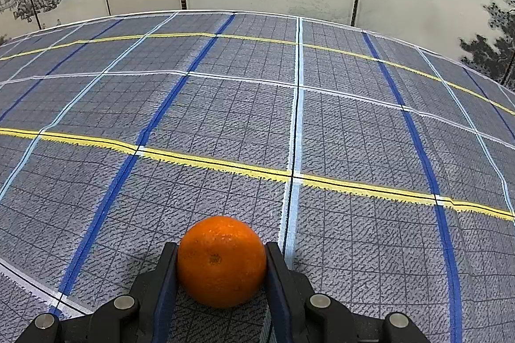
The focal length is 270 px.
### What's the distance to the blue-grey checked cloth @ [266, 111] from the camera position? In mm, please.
~201 mm

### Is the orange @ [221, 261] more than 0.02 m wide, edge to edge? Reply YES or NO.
YES

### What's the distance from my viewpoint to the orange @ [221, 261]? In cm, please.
~9.8 cm

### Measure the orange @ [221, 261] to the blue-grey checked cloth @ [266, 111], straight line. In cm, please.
~13.7 cm

